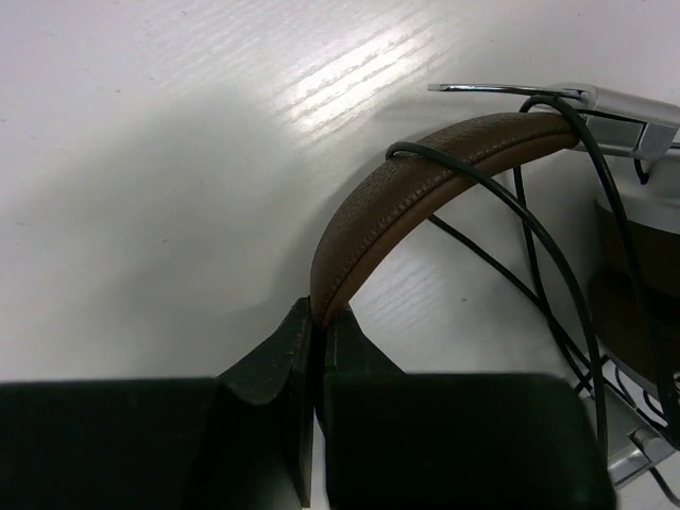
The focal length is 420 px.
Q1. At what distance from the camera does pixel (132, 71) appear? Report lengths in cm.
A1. 12.3

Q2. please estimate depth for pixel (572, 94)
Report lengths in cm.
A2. 11.3

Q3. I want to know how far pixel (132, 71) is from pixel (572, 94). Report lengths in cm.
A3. 12.6

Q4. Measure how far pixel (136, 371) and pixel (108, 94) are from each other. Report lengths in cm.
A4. 9.1

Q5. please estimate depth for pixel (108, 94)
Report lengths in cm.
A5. 12.3

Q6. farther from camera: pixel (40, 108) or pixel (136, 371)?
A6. pixel (136, 371)

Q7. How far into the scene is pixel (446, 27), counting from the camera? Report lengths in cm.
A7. 13.8

